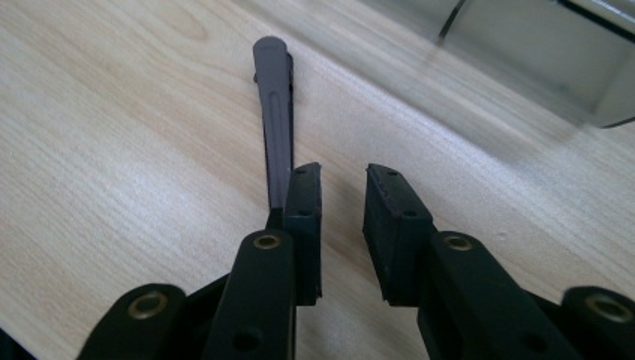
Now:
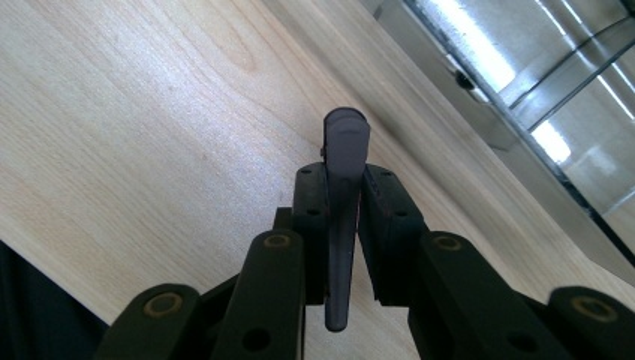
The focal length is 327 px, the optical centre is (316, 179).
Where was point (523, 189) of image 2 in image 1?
[505, 91]
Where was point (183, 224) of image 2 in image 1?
[143, 208]
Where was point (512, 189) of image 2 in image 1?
[494, 94]
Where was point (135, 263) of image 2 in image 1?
[88, 269]
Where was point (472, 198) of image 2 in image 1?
[454, 112]
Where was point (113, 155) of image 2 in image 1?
[70, 147]
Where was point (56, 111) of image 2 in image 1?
[17, 116]
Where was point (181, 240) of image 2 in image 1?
[141, 228]
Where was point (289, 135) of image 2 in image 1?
[247, 89]
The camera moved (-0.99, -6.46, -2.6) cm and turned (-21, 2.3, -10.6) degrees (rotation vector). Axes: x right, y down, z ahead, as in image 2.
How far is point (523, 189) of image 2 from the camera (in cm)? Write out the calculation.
Match in image 1: (505, 91)
Lens distortion: small
With the camera's turn undone = (505, 91) rotated by (21, -2.3, 10.6) degrees = (544, -9)
Parallax in y = -9 − 189 = -198 px
Pixels from centre = -9 − 179 = -188 px
Depth = (focal length × move down − pixels from centre × move ahead) ÷ parallax = (327 × (-6.46) − (-188) × (-2.6)) ÷ (-198) = (-2112.42 − 488.8) ÷ (-198) = -2601.22 ÷ (-198) = 13.1 cm
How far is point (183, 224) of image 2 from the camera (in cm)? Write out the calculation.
Match in image 1: (143, 208)
Lens distortion: small
With the camera's turn undone = (143, 208) rotated by (21, -2.3, 10.6) degrees = (125, 48)
Parallax in y = 48 − 224 = -176 px
Pixels from centre = 48 − 179 = -131 px
Depth = (focal length × move down − pixels from centre × move ahead) ÷ parallax = (327 × (-6.46) − (-131) × (-2.6)) ÷ (-176) = (-2112.42 − 340.6) ÷ (-176) = -2453.02 ÷ (-176) = 13.9 cm
